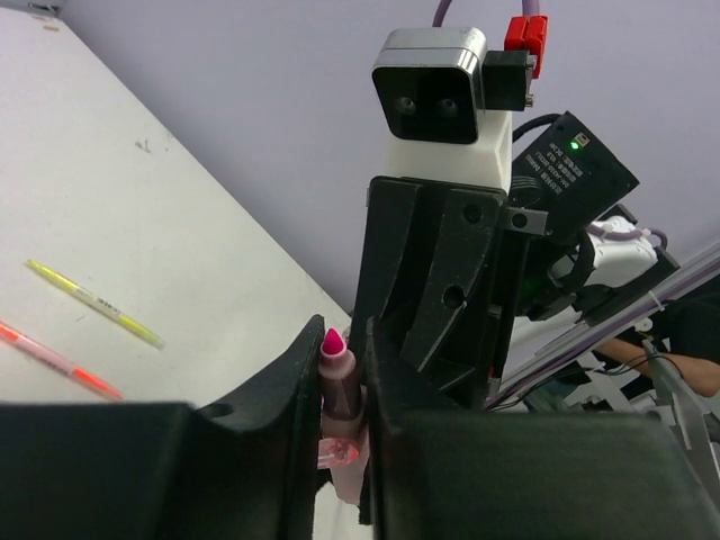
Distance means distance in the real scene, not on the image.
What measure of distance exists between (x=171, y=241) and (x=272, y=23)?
1.302 feet

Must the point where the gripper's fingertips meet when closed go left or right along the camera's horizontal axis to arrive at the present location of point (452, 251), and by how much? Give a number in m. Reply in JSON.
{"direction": "right", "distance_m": 0.041}

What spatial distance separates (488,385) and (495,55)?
0.14m

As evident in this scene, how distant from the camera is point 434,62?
16.0cm

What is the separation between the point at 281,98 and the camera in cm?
73.9

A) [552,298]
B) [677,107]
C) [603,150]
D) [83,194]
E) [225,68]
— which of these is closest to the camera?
[603,150]

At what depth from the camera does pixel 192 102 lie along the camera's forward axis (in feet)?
2.50

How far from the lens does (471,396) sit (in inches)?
7.56

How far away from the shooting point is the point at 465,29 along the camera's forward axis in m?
0.17

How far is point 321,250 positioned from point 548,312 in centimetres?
57.1

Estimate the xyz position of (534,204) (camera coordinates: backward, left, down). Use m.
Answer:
(-0.233, -0.090, -0.037)

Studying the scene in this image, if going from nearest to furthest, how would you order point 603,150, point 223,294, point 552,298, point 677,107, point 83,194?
point 603,150, point 552,298, point 83,194, point 223,294, point 677,107

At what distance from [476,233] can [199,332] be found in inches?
16.73

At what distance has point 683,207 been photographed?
687 mm

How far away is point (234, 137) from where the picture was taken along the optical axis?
2.537 feet

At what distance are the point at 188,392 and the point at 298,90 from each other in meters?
0.52

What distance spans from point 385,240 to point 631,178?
0.13 meters

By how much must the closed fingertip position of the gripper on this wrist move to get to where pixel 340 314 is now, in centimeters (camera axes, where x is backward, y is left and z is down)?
(-64.9, 4.0, 5.0)

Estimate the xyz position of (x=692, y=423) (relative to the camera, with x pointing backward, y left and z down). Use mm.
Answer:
(-643, -482, 223)

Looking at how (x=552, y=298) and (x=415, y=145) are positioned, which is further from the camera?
(x=552, y=298)

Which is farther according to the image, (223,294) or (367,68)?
(367,68)

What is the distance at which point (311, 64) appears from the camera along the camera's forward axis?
0.71 m

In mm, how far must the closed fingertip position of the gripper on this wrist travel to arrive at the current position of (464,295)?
50

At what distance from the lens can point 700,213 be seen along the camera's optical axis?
2.251 ft

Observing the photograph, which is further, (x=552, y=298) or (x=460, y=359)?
(x=552, y=298)

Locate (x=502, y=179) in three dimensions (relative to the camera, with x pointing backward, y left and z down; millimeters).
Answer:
(-183, -57, -39)

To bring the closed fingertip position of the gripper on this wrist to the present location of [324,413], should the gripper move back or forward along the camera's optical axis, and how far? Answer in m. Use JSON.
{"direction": "back", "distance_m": 0.024}
